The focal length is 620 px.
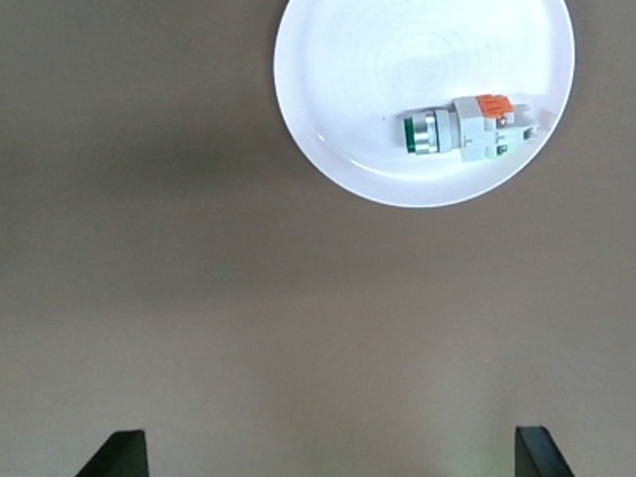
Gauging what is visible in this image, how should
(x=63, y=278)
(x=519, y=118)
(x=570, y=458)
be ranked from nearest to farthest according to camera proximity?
1. (x=519, y=118)
2. (x=63, y=278)
3. (x=570, y=458)

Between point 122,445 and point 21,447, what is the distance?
21.36 inches

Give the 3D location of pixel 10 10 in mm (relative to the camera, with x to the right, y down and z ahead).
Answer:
(-188, -141, 392)

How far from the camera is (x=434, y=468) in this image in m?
0.593

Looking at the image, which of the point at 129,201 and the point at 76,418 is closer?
the point at 129,201

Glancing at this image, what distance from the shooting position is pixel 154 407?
1.874ft

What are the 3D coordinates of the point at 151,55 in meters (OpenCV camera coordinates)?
(-0.105, -0.117, 0.400)

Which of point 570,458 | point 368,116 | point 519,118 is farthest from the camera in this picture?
point 570,458

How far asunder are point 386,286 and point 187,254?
153 mm

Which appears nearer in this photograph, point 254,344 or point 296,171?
point 296,171

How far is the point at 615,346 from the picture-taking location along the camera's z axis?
0.499 meters

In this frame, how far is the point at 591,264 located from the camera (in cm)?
45.8

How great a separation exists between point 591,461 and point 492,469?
9.4 cm

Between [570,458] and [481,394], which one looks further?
[570,458]

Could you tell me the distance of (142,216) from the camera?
465 mm

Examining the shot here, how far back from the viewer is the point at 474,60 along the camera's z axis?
0.381m

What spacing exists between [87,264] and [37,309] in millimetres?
67

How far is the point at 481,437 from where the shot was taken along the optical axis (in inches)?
22.30

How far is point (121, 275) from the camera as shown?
495 millimetres

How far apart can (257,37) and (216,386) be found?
306 millimetres

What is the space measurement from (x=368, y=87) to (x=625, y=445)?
0.420 m

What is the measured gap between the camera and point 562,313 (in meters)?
0.485

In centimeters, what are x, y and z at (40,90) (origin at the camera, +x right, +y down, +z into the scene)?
(-18.1, -9.7, 41.9)
